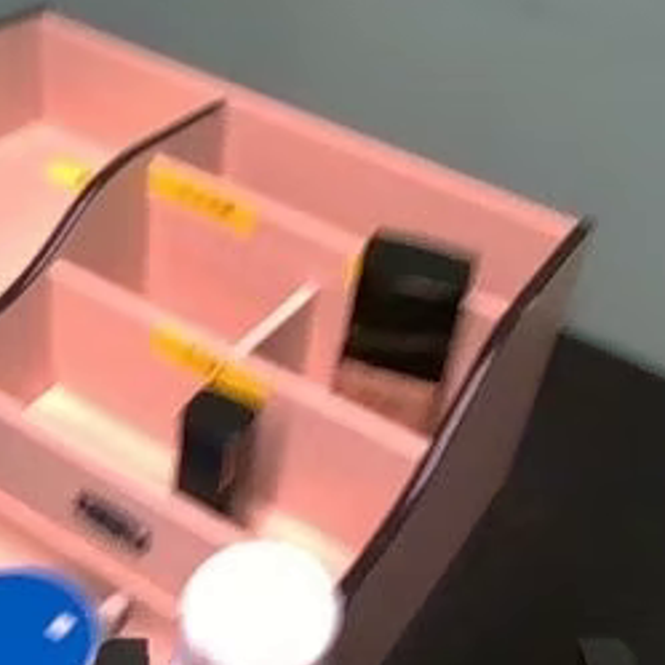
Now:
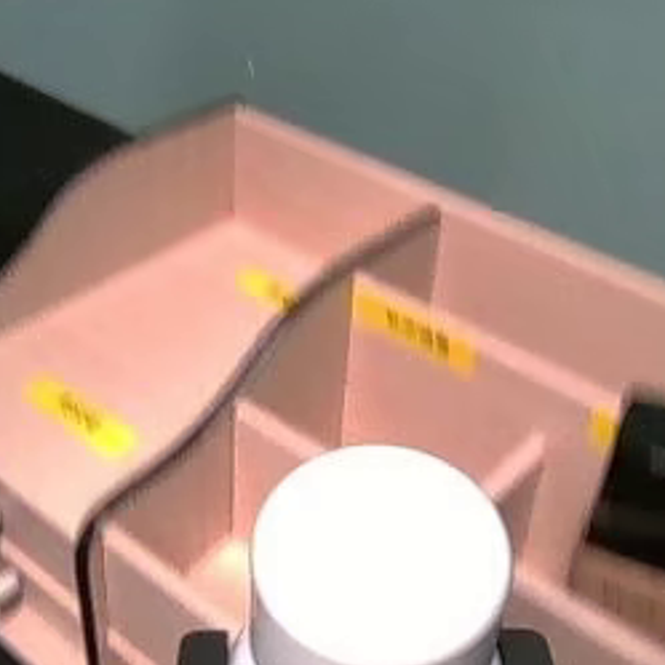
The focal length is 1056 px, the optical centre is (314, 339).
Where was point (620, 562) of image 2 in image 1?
[374, 370]
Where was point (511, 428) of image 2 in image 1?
[286, 275]
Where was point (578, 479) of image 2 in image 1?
[337, 308]
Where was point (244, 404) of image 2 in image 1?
[58, 264]
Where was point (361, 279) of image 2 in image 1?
[158, 158]
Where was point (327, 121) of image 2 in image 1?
[128, 34]
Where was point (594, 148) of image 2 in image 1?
[365, 55]
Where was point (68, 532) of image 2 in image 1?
out of view
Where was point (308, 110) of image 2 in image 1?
[111, 24]
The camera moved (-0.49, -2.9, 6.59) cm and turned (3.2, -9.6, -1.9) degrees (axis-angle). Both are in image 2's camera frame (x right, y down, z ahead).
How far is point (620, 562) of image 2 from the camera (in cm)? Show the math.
Same point in image 1: (374, 370)
Lens distortion: small
With the camera's turn undone = (374, 370) rotated by (-3.2, 9.6, 1.9) degrees = (553, 436)
Disparity in y = 436 - 562 = -126 px
Pixels from centre = 436 - 339 = 97 px
Depth = (focal length * move down - pixels from centre * move ahead) / disparity = (1056 * (-2.9) - 97 * 6.59) / (-126) = (-3062.4 - 639.23) / (-126) = -3701.63 / (-126) = 29.4 cm
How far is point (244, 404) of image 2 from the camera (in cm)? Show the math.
Same point in image 1: (58, 264)
Lens distortion: small
With the camera's turn undone = (58, 264) rotated by (-3.2, 9.6, 1.9) degrees = (242, 319)
Disparity in y = 319 - 404 = -85 px
Pixels from centre = 319 - 339 = -20 px
Depth = (focal length * move down - pixels from centre * move ahead) / disparity = (1056 * (-2.9) - (-20) * 6.59) / (-85) = (-3062.4 - (-131.8)) / (-85) = -2930.6 / (-85) = 34.5 cm
